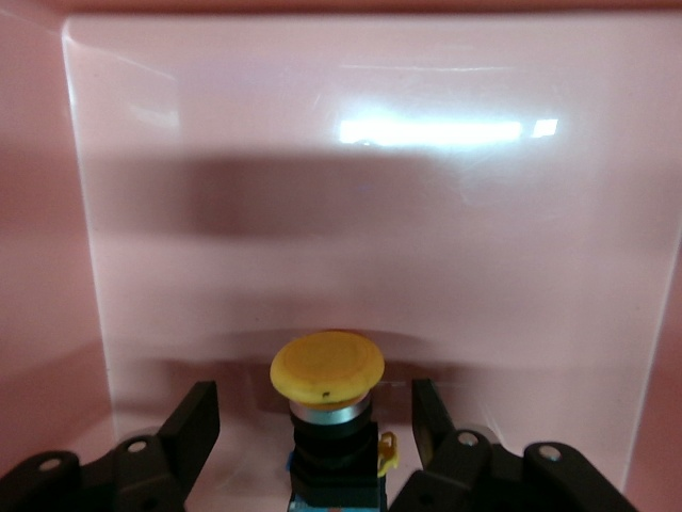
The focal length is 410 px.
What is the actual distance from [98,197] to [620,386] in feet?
0.684

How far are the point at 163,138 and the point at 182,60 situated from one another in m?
0.027

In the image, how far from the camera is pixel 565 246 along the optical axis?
0.144 metres

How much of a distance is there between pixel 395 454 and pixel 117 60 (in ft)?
0.559

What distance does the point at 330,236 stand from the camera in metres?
0.150

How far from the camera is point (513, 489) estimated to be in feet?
0.331

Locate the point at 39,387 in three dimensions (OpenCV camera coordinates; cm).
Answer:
(-10.3, 4.4, 13.9)

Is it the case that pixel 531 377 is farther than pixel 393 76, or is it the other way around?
pixel 531 377

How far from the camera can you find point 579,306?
14.9 centimetres

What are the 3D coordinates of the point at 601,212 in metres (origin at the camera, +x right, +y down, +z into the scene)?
(0.089, -0.015, 0.141)

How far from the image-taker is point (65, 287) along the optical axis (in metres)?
0.148

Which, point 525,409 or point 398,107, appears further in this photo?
point 525,409

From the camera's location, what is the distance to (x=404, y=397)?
0.532 feet

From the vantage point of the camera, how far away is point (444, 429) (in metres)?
0.123

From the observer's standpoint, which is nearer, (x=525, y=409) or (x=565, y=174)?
(x=565, y=174)

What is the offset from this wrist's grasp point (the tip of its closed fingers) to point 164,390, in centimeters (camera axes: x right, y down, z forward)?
(-6.3, -0.5, 0.6)

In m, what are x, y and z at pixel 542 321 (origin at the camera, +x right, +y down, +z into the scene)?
(0.073, 0.024, 0.151)

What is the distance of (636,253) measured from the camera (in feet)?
0.469

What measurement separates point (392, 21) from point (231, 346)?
12.9cm

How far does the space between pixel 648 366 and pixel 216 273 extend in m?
0.165

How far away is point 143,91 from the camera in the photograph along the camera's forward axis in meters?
0.142

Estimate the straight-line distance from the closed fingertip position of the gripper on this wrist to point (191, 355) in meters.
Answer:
0.054

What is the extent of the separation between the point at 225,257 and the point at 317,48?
8.0cm

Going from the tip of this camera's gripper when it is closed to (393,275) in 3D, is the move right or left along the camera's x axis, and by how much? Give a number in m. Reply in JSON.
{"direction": "right", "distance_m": 0.029}
